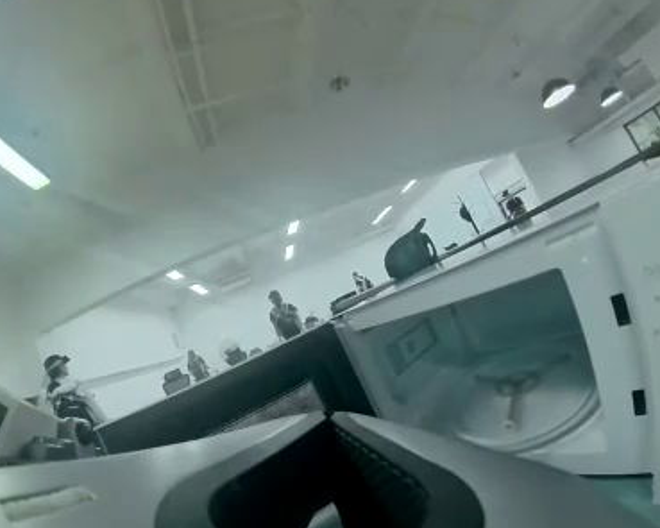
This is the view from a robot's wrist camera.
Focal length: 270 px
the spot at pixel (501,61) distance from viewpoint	2.55 metres
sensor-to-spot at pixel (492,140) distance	3.56 metres
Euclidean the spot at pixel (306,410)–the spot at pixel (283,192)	2.86 metres
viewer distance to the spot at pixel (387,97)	2.71 metres
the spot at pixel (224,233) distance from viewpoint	2.84 metres
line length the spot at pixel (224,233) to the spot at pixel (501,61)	3.86 metres
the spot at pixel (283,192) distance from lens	2.97 metres
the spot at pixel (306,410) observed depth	0.33 metres
